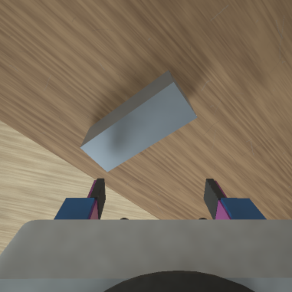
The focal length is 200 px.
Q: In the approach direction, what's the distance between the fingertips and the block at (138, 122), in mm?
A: 11 mm
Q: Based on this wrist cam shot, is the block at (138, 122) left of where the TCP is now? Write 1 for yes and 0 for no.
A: 1
